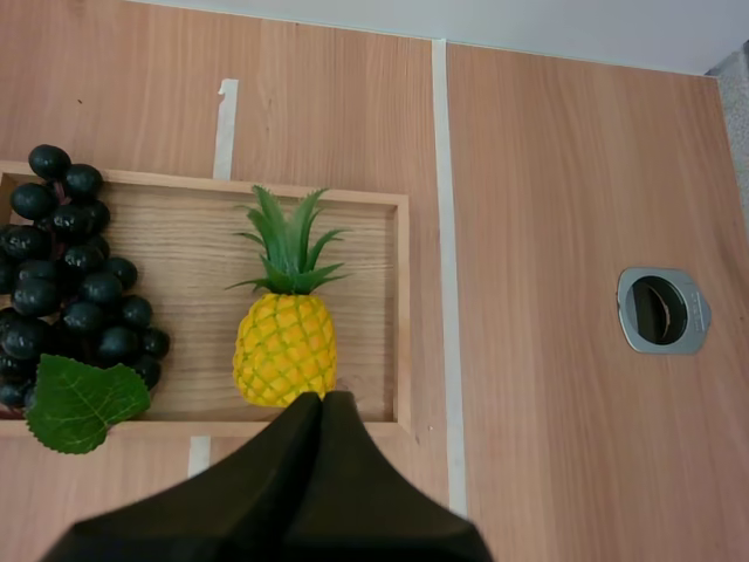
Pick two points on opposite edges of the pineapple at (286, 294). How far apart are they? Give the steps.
Physical span ≈ 10.9 cm
Opposite edges: (281, 405), (290, 215)
Span in pixels = √((290 − 281)² + (405 − 215)²) = 190 px
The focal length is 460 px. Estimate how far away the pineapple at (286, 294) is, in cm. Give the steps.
Distance = focal length × physical span / span in pixels = 460 × 10.9 / 190 = 26.4 cm
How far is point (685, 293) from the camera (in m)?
0.37
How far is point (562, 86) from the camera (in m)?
0.39
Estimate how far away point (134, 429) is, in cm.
26.0
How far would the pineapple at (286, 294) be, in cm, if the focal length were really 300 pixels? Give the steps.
Distance = focal length × physical span / span in pixels = 300 × 10.9 / 190 = 17.2 cm
